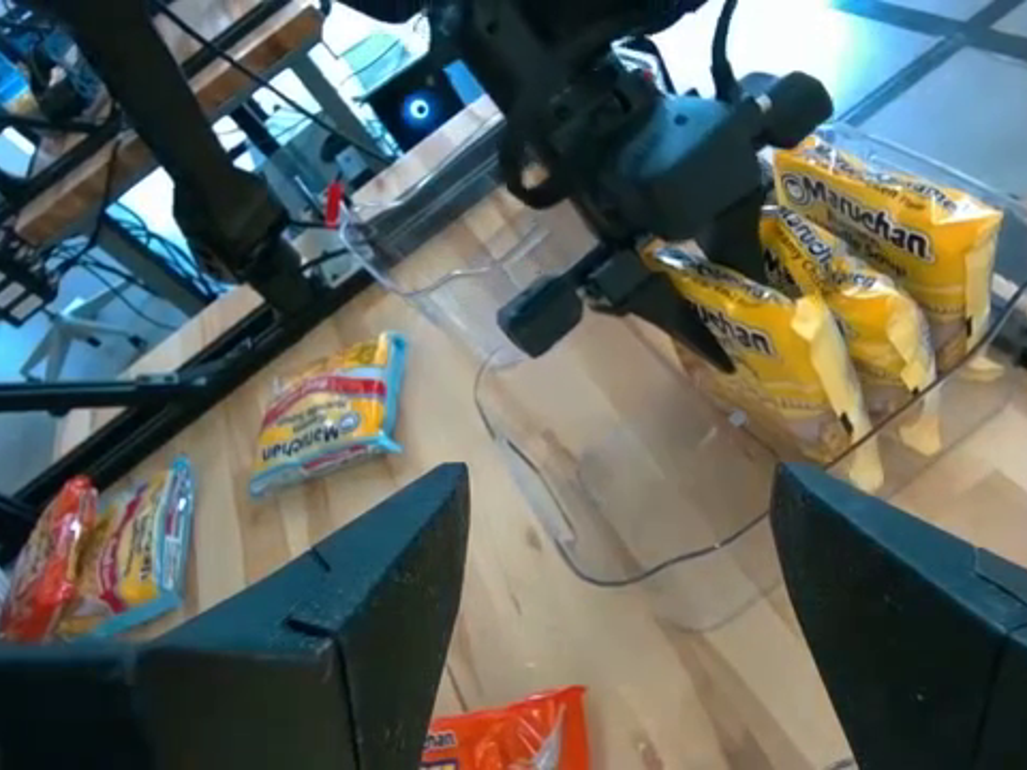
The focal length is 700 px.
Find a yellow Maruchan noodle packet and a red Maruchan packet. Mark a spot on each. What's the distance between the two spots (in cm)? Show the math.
Yellow Maruchan noodle packet: pixel (914, 225), depth ≈ 31.6 cm
Red Maruchan packet: pixel (525, 736), depth ≈ 33.9 cm
Gap in the image plane ≈ 30.4 cm
Depth gap = 33.9 − 31.6 = 2.3 cm
Total distance = √(gap in the image plane² + depth gap²) = √(30.4² + 2.3²) = 30.5 cm
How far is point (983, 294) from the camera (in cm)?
32.0
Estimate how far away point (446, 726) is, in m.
0.356
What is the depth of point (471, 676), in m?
0.412
